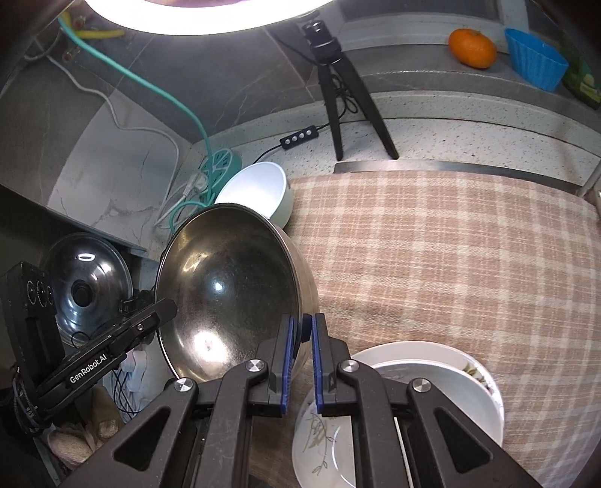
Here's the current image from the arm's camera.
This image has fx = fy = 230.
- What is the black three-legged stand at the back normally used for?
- Holding up a light or camera
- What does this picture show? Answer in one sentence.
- It shows a gripper's view of a kitchen-like counter, with a shiny metal vessel between its jaws and white dishes on a checked cloth.
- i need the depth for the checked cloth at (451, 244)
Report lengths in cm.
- about 19.6 centimetres
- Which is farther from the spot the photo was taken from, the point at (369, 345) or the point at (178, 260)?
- the point at (369, 345)
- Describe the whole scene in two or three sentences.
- A black gripper holds a large metal bowl or pan at the edge of a checked cloth, with white dishes nearby. Behind the cloth, a lit ring light stands on a black tripod on a speckled counter, near an orange fruit and a blue container. On the left are a teal cable, a round metal lid and a black device labelled GenRobot.AI.
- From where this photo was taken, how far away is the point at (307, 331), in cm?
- about 11.8 centimetres
